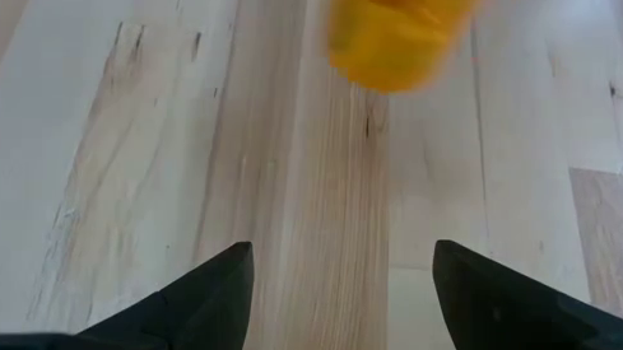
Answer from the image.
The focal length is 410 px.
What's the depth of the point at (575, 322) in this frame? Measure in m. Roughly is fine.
Approximately 0.06 m.

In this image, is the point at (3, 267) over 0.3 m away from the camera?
no

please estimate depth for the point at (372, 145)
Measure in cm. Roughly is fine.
Approximately 18 cm.

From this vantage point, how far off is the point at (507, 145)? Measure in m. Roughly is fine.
Roughly 0.19 m from the viewpoint.

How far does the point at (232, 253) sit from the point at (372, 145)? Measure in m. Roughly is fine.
Straight line: 0.10 m.

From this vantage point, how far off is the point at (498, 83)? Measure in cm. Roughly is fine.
Around 21 cm.

